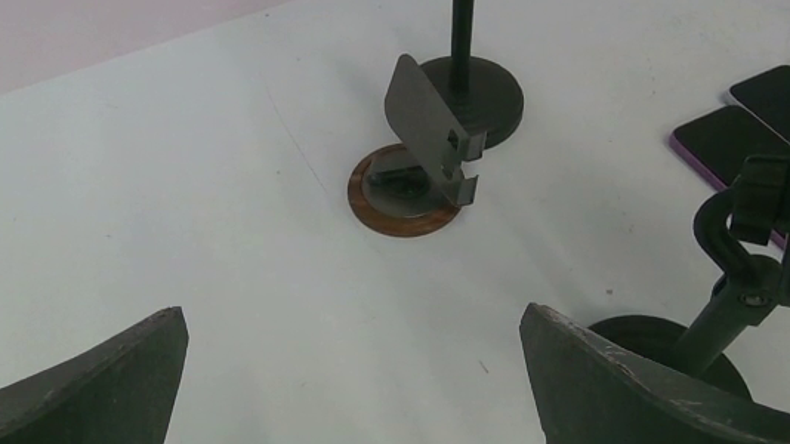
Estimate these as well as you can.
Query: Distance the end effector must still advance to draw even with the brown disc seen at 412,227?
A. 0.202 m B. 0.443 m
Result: A
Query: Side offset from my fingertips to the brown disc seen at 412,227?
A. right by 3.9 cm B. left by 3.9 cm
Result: A
